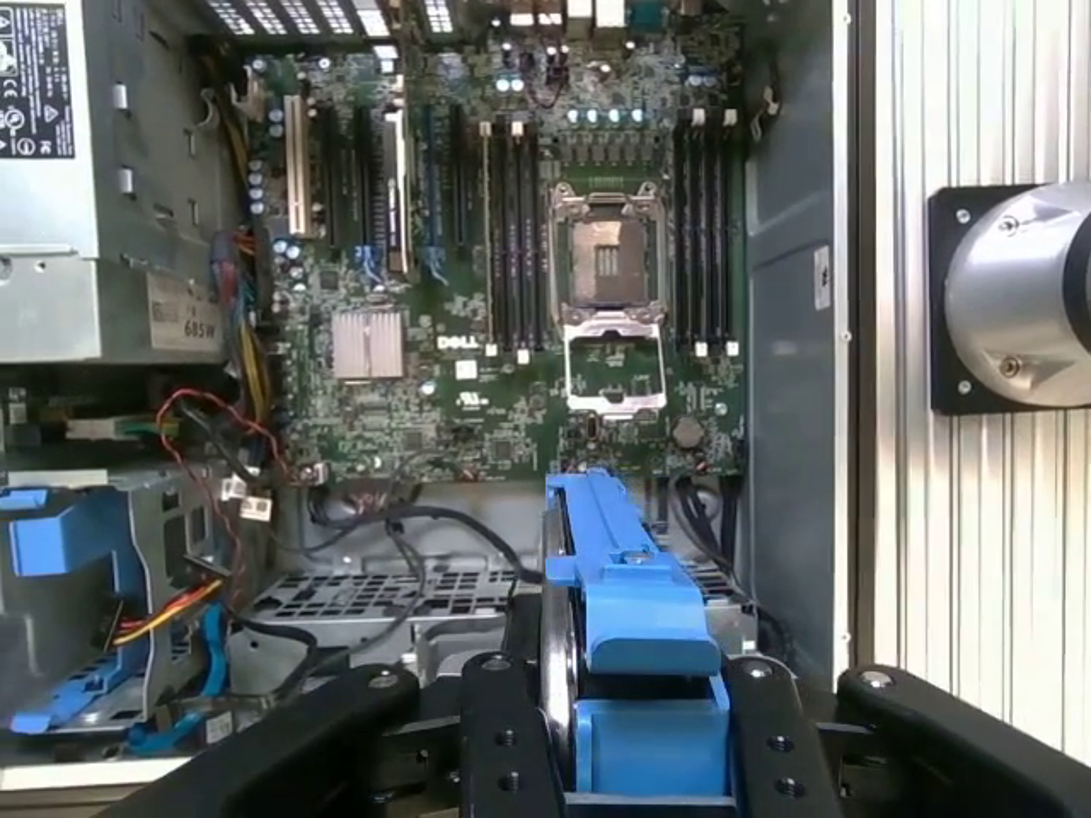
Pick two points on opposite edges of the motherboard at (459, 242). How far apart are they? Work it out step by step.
True span ≈ 31.0 cm
Edge pixels: (269, 245), (741, 240)
Apparent span = √((741 − 269)² + (245 − 240)²) = 472 px
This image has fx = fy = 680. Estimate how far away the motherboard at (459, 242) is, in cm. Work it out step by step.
Distance = focal length × true span ÷ apparent span = 680 × 31.0 ÷ 472 = 44.7 cm
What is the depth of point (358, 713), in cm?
9.8
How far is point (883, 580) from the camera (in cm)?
49.5
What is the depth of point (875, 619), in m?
0.312
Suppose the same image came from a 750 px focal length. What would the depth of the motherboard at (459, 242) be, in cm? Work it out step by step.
Distance = focal length × true span ÷ apparent span = 750 × 31.0 ÷ 472 = 49.3 cm
